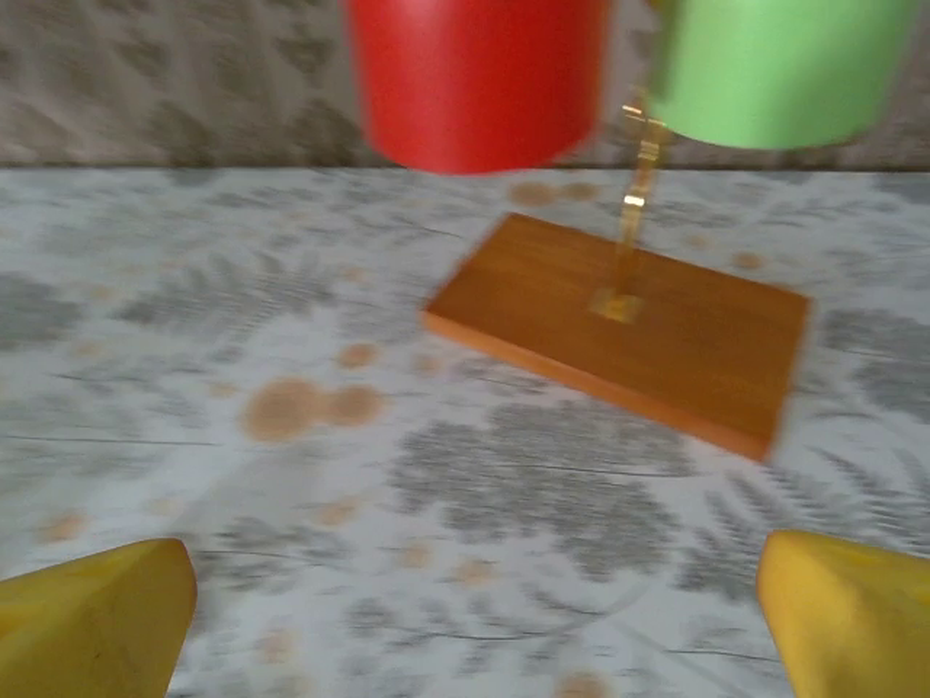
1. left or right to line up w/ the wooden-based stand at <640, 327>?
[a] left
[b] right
[b]
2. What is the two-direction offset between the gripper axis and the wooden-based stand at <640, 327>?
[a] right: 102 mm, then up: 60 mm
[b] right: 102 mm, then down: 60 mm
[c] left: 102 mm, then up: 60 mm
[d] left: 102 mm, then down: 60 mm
[b]
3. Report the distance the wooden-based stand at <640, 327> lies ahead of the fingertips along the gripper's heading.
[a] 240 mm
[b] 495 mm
[a]
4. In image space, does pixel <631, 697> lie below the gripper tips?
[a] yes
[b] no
[a]
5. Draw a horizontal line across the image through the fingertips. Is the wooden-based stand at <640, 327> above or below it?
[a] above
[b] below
[a]
